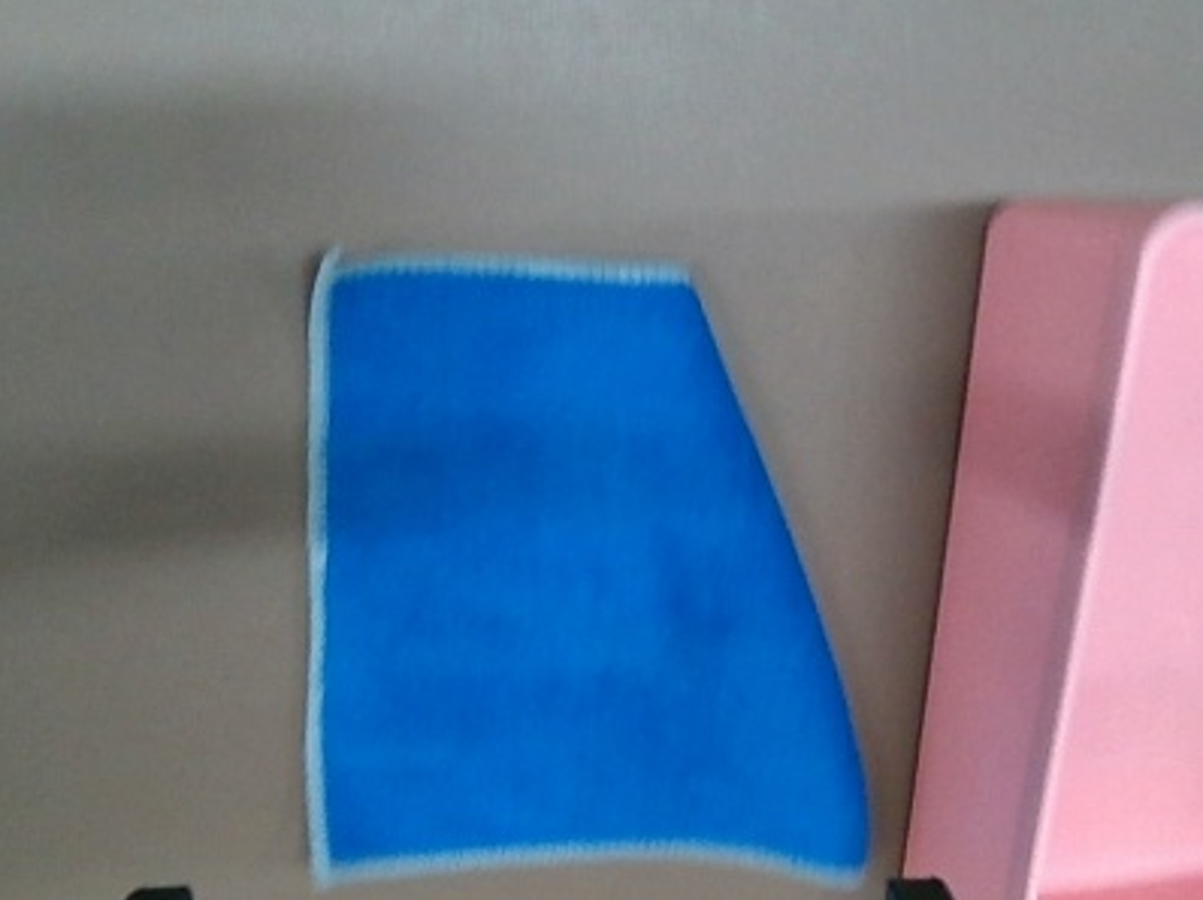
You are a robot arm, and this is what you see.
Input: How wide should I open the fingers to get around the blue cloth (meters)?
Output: 0.176 m
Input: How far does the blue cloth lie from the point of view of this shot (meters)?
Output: 0.429 m
